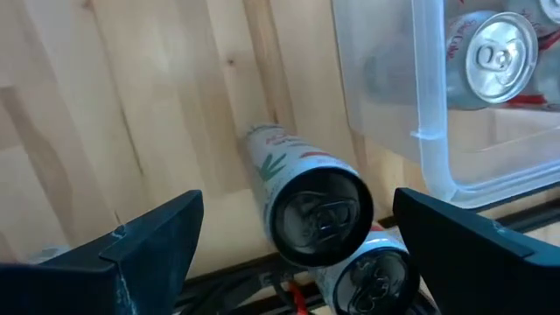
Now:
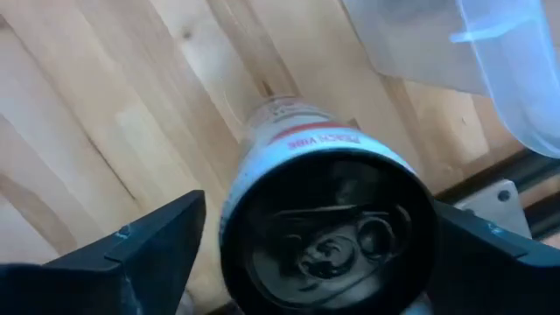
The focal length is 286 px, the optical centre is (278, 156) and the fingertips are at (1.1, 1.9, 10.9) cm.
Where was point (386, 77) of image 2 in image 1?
[354, 132]
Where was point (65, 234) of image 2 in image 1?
[64, 189]
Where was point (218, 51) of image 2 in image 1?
[249, 80]
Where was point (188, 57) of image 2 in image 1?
[226, 78]
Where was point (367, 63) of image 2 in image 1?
[345, 117]
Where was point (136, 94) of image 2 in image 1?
[176, 93]
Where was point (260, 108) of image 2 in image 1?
[268, 130]
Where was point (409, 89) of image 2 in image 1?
[367, 145]
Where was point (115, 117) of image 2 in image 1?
[151, 105]
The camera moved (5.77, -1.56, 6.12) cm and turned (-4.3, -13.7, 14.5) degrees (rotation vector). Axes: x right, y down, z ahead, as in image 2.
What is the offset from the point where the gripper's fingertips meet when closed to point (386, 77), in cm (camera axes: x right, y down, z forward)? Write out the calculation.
Match in image 1: (354, 132)
Lens distortion: small
With the camera's turn undone = (354, 132) rotated by (4.3, 13.7, -14.5) degrees = (422, 77)
Parallax in x = 422 - 386 = 36 px
Pixels from centre = 422 - 278 = 144 px
Depth = (focal length · move right - pixels from centre · move ahead) / parallax = (286 · 5.77 - 144 · 6.12) / 36 = (1650.22 - 881.28) / 36 = 768.94 / 36 = 21.4 cm
Right of the camera = (x - centre x) · depth / focal length = (386 - 278) · 21.4 / 286 = 8.1 cm
Down from the camera = (y - centre y) · depth / focal length = (77 - 156) · 21.4 / 286 = -5.9 cm
Offset = (right, down, depth) - fingertips = (8.1, -5.9, 21.4) - (1.1, 1.9, 10.9) = (7.0, -7.8, 10.5) cm
If I closed now, would that point be between the fingertips? no
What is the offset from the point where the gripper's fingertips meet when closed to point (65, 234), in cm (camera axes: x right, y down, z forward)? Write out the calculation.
Match in image 1: (64, 189)
Lens distortion: small
With the camera's turn undone = (64, 189) rotated by (4.3, 13.7, -14.5) degrees = (167, 202)
Parallax in x = 167 - 65 = 102 px
Pixels from centre = 167 - 278 = -111 px
Depth = (focal length · move right - pixels from centre · move ahead) / parallax = (286 · 5.77 - (-111) · 6.12) / 102 = (1650.22 - (-679.32)) / 102 = 2329.54 / 102 = 22.8 cm
Right of the camera ≈ -17.2 cm
Down from the camera ≈ 6.4 cm
Offset = (right, down, depth) - fingertips = (-17.2, 6.4, 22.8) - (1.1, 1.9, 10.9) = (-18.3, 4.5, 11.9) cm
If I closed now, would that point be between the fingertips? no
